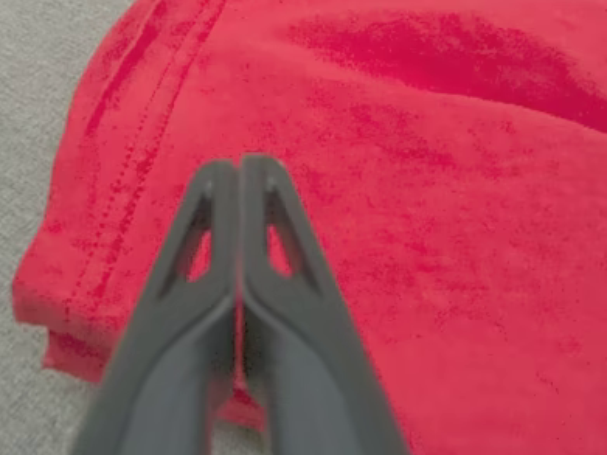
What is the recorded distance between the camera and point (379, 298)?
0.154 metres

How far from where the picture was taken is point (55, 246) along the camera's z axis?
0.152 meters

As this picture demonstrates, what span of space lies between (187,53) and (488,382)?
0.103 metres

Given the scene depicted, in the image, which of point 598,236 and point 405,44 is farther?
point 405,44

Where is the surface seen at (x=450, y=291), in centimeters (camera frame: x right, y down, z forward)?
(2.8, 1.2, 15.5)

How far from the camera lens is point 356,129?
17.4cm

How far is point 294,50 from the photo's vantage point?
0.192 metres

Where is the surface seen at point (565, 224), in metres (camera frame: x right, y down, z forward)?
(0.052, -0.001, 0.162)

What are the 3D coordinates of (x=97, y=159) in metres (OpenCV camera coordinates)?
(-0.046, -0.015, 0.166)

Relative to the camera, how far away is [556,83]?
185 mm

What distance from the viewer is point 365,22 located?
7.62 inches

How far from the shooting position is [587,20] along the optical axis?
196mm

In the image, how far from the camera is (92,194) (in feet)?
0.525

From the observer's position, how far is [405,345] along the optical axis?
0.149 meters

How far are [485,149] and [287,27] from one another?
6.0 centimetres

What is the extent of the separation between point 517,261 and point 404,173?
2.9 cm

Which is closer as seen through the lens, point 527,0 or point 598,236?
point 598,236

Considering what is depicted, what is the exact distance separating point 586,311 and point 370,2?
94mm

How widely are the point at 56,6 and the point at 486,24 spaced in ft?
0.618
